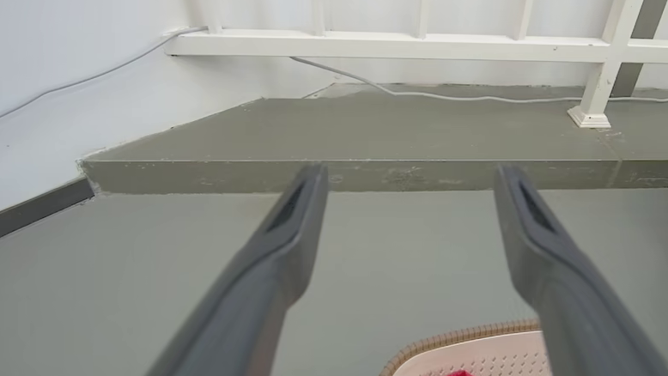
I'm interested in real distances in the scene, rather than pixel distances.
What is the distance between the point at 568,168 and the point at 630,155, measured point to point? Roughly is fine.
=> 13 cm
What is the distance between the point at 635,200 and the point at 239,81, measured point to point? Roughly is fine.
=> 86 cm
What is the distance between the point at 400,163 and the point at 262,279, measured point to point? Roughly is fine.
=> 71 cm
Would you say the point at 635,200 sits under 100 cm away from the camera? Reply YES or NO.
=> YES
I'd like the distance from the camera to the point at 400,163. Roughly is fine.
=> 78 cm
